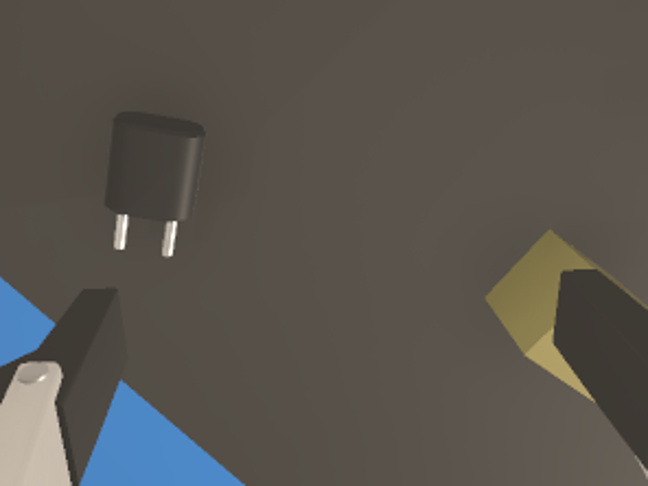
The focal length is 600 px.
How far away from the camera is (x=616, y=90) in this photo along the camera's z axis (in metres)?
0.242

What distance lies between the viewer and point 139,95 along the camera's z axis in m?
0.218

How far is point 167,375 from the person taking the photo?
27.7cm

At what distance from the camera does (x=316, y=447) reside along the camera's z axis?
1.001ft

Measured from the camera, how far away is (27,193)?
0.755 ft

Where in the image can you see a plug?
(152, 171)

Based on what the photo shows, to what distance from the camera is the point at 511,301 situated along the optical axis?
10.34 inches

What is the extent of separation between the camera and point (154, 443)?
293mm
